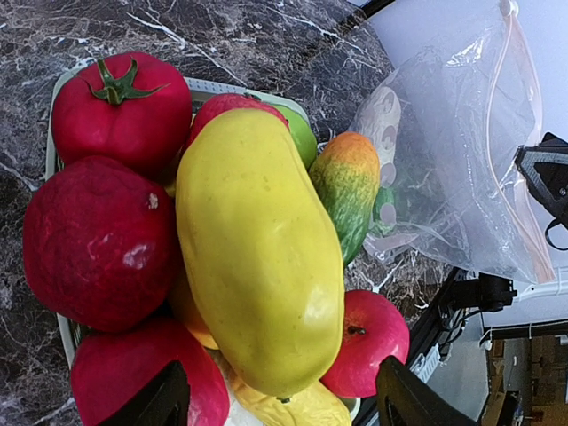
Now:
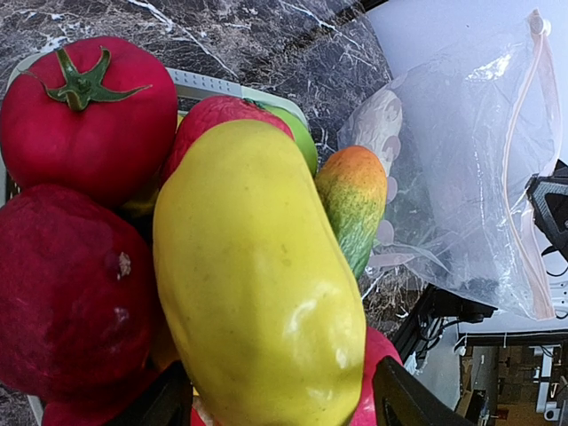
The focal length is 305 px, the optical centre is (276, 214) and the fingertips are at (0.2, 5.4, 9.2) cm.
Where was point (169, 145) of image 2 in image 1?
[187, 132]
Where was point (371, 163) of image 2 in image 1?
[361, 144]
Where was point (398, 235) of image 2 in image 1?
[400, 214]
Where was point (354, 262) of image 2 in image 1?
[352, 229]
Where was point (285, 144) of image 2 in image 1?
[273, 120]
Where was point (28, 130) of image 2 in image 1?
[78, 118]
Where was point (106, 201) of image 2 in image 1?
[138, 171]
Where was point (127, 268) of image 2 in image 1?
[155, 203]
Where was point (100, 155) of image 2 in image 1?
[133, 136]
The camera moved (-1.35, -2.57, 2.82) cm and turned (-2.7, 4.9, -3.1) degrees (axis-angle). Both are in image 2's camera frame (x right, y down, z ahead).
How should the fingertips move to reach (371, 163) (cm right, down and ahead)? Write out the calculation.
Same point in image 1: (361, 144)
Lens distortion: small
Corrected for the turn = (361, 144) rotated by (2.7, -4.9, 3.1) degrees = (338, 134)
Shift in x = 338 - 371 = -33 px
Pixels from centre = 338 - 276 = 62 px
Depth = (focal length × move right - pixels from centre × move ahead) / shift = (305 × (-1.35) - 62 × 2.82) / (-33) = (-411.75 - 174.84) / (-33) = -586.59 / (-33) = 17.8 cm
Right of the camera ≈ 5.8 cm
Down from the camera ≈ -3.1 cm
From the fingertips = (right, down, depth) - fingertips = (5.8, -3.1, 17.8) - (0.2, 5.4, 9.2) = (5.6, -8.5, 8.6) cm
Between the fingers? no
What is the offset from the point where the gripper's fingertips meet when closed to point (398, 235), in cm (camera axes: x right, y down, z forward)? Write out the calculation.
Same point in image 1: (400, 214)
Lens distortion: small
Corrected for the turn = (400, 214) rotated by (2.7, -4.9, 3.1) degrees = (371, 206)
Shift in y = 206 - 235 = -29 px
Pixels from centre = 206 - 214 = -8 px
Depth = (focal length × move down - pixels from centre × move ahead) / shift = (305 × (-2.57) - (-8) × 2.82) / (-29) = (-783.85 - (-22.56)) / (-29) = -761.29 / (-29) = 26.3 cm
Right of the camera ≈ 11.2 cm
Down from the camera ≈ 2.0 cm
From the fingertips = (right, down, depth) - fingertips = (11.2, 2.0, 26.3) - (0.2, 5.4, 9.2) = (11.0, -3.4, 17.1) cm
Between the fingers? no
